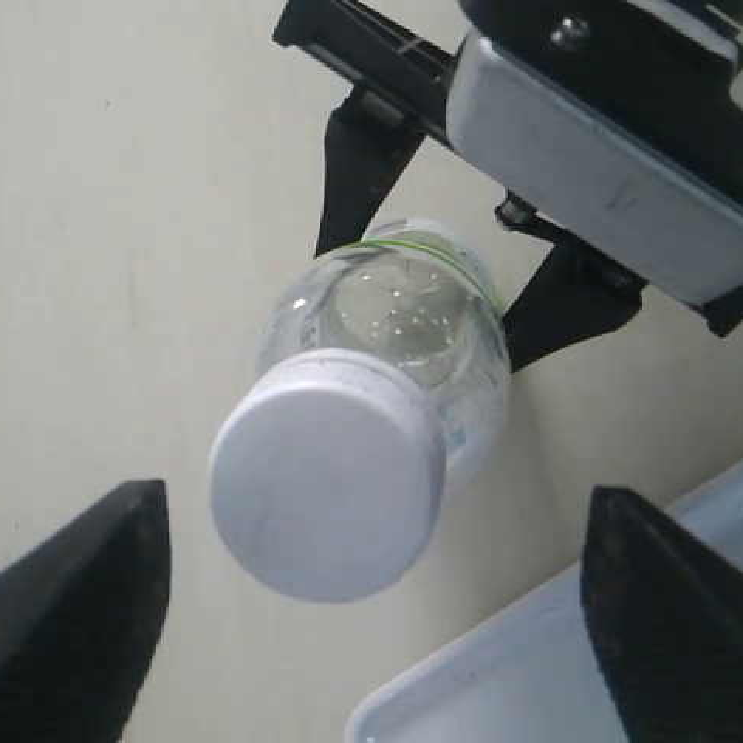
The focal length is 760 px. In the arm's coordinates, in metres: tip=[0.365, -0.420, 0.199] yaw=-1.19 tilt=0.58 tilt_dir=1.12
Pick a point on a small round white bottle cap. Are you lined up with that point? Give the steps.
Small round white bottle cap: at (328, 457)
Spot straight below the gripper: (386, 540)
Error right in the picture ≈ -0.007 m
Error up in the picture ≈ 0.014 m
Picture right, in the arm's axes = (cos(yaw), sin(yaw)) = (cos(-1.19), sin(-1.19)) = (0.372, -0.928)
Picture up, in the arm's axes = (-sin(yaw), cos(yaw)) = (0.928, 0.372)
Move = error right × picture right + error up × picture up = -0.007 × (0.372, -0.928) + 0.014 × (0.928, 0.372) = (0.010, 0.012) m
New position = tip + move = (0.365, -0.420) + (0.010, 0.012) = (0.375, -0.408) m
Length of the move = √(0.010² + 0.012²) = 0.016 m
Lined up (within 0.02 m)? 0.016 < 0.02, so yes
